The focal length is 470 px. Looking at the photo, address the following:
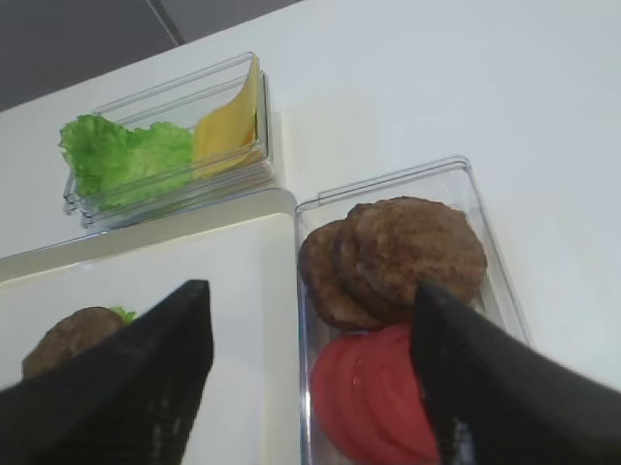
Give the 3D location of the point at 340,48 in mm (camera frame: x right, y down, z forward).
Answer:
(31, -195, 547)

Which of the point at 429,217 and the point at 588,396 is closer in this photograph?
the point at 588,396

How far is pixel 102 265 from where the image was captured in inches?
18.48

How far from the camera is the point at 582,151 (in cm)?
37.0

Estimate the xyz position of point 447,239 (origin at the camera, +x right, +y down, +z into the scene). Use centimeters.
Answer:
(9.3, 1.5, 32.8)

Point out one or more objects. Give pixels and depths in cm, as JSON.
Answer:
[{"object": "cheese", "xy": [228, 126], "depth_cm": 46.7}]

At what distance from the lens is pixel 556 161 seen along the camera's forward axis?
372 mm

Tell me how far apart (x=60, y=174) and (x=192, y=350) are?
0.57m

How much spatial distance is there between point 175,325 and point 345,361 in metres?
0.21

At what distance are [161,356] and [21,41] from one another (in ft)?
3.92

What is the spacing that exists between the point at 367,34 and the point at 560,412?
54.1 cm

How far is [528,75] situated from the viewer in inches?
17.00

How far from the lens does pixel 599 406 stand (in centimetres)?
6.3

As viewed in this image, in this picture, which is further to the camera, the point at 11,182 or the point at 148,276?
the point at 11,182

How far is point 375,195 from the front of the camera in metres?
0.35

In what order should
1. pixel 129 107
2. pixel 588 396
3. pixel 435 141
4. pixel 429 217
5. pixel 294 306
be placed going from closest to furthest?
pixel 588 396
pixel 429 217
pixel 294 306
pixel 435 141
pixel 129 107

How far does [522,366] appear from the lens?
7.7 cm

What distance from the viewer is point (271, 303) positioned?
381 millimetres
